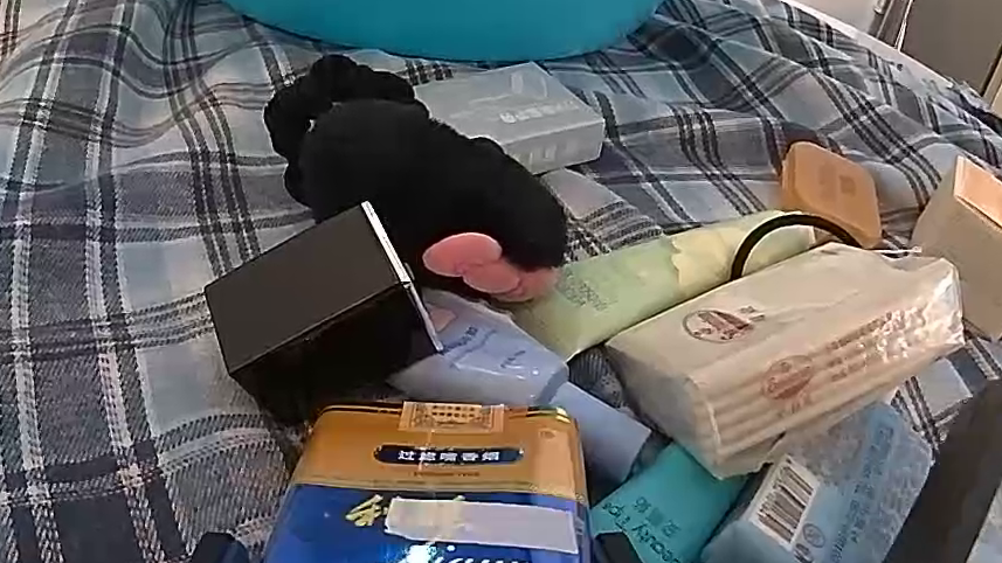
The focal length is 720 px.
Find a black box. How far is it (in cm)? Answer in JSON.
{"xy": [318, 310], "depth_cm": 14.1}
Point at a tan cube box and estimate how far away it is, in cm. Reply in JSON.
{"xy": [990, 251], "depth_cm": 20.2}
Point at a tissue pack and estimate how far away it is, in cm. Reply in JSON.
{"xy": [792, 356], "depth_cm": 13.1}
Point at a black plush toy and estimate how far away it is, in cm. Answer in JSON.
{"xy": [417, 169], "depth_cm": 16.1}
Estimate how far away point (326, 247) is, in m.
0.148
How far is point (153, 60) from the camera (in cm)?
27.9
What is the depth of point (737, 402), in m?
0.130
